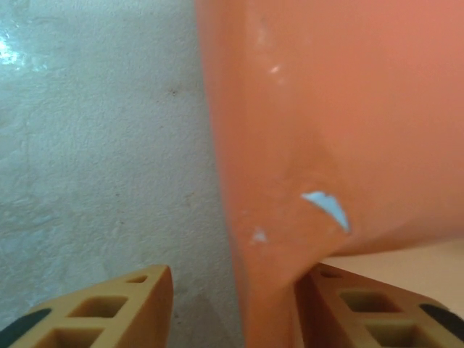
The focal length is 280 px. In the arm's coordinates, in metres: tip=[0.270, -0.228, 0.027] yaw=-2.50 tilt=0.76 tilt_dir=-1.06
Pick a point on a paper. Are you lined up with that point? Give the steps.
Paper: pixel (326, 109)
Going straight down, the gripper lands at: (227, 273)
Error right in the image ≈ 0.041 m
Error up in the image ≈ 0.065 m
Image right, in the arm's axes = (cos(yaw), sin(yaw)) = (cos(-2.50), sin(-2.50)) = (-0.801, -0.598)
Image up, in the arm's axes = (-sin(yaw), cos(yaw)) = (0.598, -0.801)
Move = error right * image right + error up * image up = 0.041 * (-0.801, -0.598) + 0.065 * (0.598, -0.801) = (0.006, -0.077) m
New position = tip + move = (0.270, -0.228) + (0.006, -0.077) = (0.276, -0.305) m
Length of the move = sqrt(0.006^2 + (-0.077)^2) = 0.077 m
Lined up (within 0.02 m)? 0.077 >= 0.02, so no
